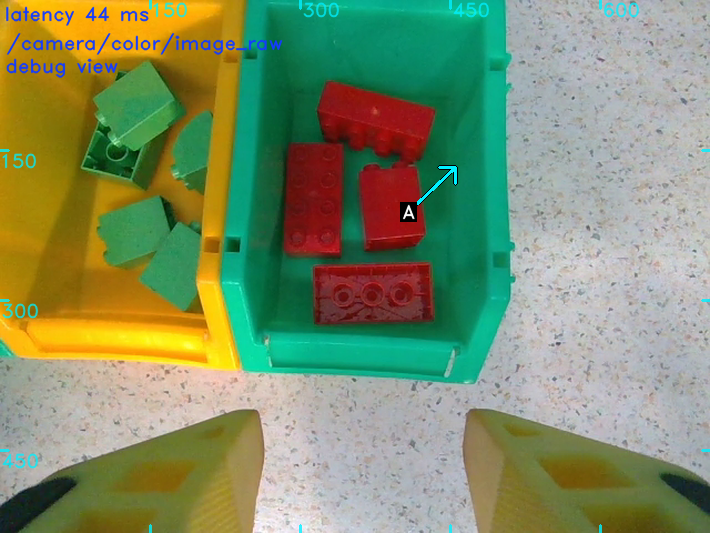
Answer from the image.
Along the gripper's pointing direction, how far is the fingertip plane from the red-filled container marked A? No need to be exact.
17 cm
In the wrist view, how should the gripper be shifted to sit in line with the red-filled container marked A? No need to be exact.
right by 5 cm / up by 2 cm
